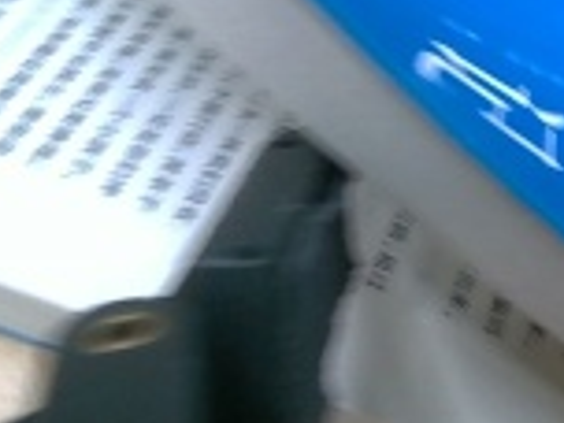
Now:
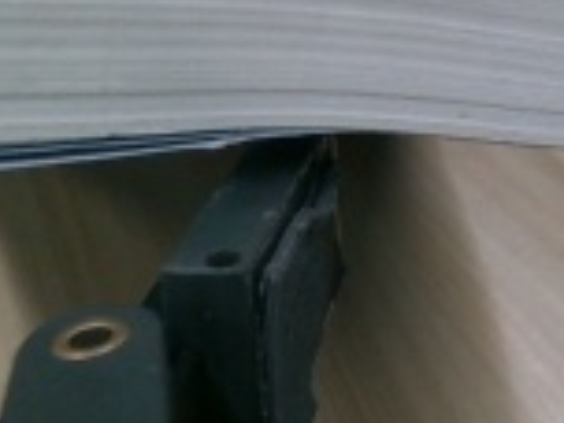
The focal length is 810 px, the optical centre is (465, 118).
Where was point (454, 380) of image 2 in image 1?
hidden
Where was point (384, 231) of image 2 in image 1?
out of view
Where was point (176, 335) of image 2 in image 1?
on the gripper
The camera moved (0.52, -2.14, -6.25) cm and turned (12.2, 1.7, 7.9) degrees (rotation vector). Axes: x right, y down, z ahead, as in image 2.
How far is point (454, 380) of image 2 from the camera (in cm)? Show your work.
In image 1: hidden, so can't triangulate
Depth ≈ 21.9 cm
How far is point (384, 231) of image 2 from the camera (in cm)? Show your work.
In image 1: out of view, so can't triangulate
Depth ≈ 25.6 cm
